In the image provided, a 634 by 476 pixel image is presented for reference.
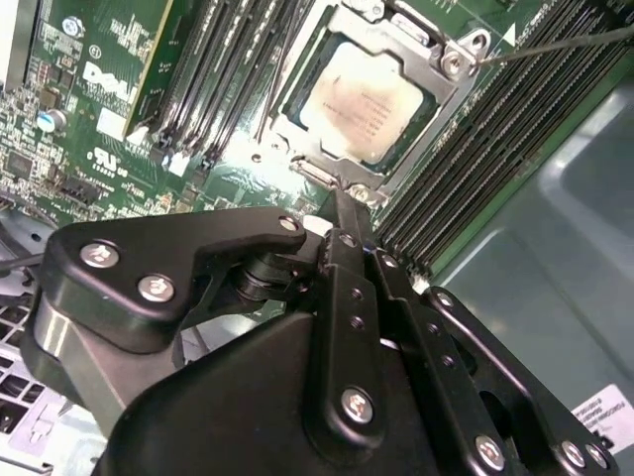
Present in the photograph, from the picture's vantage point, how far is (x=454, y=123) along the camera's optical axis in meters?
0.182

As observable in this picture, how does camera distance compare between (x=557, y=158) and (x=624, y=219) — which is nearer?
(x=624, y=219)

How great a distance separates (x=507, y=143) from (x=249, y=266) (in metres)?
0.140

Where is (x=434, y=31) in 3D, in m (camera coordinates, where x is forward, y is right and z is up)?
(0.160, 0.049, 0.084)

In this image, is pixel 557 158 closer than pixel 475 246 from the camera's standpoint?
Yes

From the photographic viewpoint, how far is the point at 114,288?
0.221 feet

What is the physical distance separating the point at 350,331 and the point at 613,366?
9.7 centimetres

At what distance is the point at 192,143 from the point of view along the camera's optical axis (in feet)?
0.604

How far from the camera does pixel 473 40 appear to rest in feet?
0.538

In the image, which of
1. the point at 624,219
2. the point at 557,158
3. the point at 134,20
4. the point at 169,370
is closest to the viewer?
the point at 169,370

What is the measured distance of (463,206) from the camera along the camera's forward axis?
202 millimetres

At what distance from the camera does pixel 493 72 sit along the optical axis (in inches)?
6.72

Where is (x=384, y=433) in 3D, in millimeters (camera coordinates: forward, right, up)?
(64, 11, -32)

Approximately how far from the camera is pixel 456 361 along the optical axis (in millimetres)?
90

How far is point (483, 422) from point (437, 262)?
0.150 m

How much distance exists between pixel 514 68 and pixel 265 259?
0.140m

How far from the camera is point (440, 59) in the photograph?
0.165 m

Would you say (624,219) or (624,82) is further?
(624,82)

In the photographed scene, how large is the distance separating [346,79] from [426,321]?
0.112 meters

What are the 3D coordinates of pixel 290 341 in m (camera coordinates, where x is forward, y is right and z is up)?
(0.082, -0.005, -0.022)

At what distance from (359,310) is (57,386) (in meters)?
0.066

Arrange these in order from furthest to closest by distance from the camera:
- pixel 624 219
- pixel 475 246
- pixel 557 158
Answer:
pixel 475 246 → pixel 557 158 → pixel 624 219

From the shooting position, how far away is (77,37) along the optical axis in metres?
0.168
